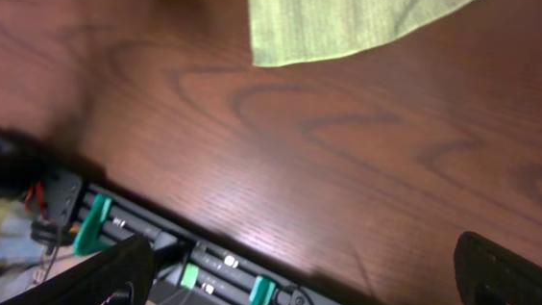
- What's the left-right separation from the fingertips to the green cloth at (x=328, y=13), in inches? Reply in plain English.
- For the fingers to line up with the green cloth at (x=328, y=13), the hand should shift 1.3in to the right.
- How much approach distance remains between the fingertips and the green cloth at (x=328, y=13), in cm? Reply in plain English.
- The green cloth at (x=328, y=13) lies ahead of the gripper tips, along the gripper axis, by 33.0cm.
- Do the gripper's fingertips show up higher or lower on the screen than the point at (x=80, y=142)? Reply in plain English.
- In the camera image, the gripper's fingertips appear lower than the point at (x=80, y=142).
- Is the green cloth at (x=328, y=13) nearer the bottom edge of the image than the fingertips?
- No.
